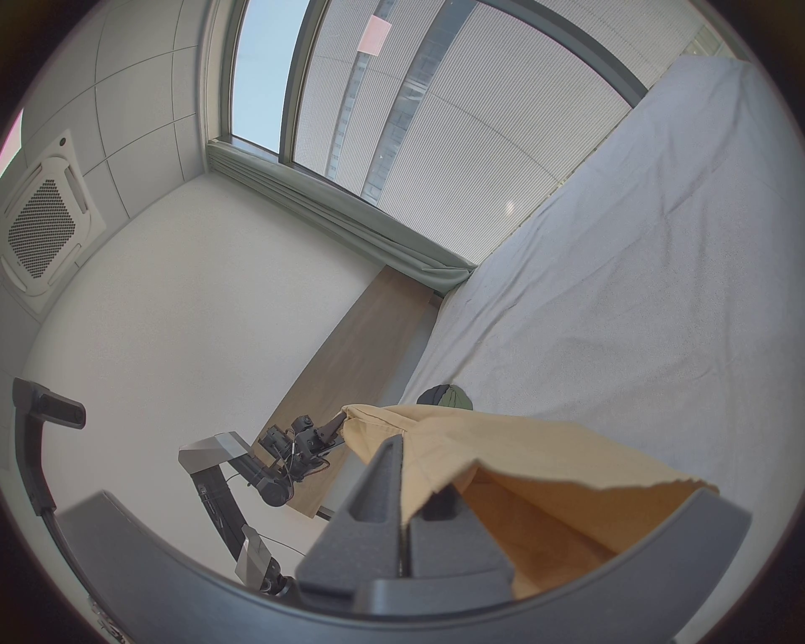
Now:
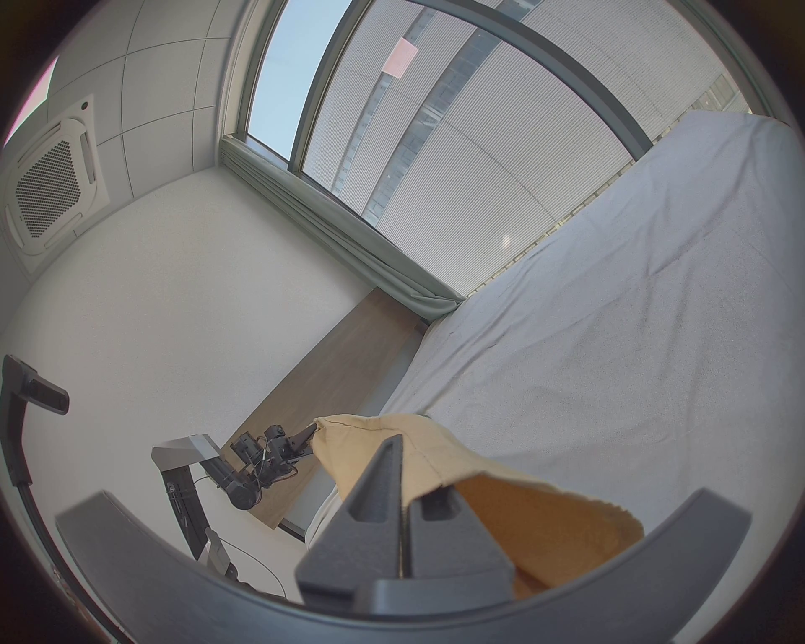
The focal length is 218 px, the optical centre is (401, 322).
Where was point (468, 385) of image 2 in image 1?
[493, 348]
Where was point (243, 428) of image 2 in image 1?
[270, 422]
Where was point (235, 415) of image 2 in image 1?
[261, 410]
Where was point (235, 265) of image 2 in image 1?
[241, 264]
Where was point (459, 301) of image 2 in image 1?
[471, 269]
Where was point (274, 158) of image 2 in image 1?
[263, 153]
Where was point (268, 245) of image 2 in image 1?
[271, 239]
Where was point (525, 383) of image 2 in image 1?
[553, 337]
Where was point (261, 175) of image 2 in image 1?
[253, 172]
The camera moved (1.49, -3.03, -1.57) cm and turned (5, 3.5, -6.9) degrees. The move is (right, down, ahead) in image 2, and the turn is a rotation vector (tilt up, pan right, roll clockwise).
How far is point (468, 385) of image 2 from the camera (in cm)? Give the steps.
Match in image 1: (493, 348)
Lens distortion: small
With the camera's turn undone = (493, 348) rotated by (-5, -3.5, 6.9) degrees = (474, 377)
Shift in y = 377 - 385 = -8 px, too small to triangulate
Depth by eye ≈ 60.8 cm
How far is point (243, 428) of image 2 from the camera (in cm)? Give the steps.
Match in image 1: (270, 422)
Lens distortion: too large to triangulate
Depth by eye ≈ 78.9 cm
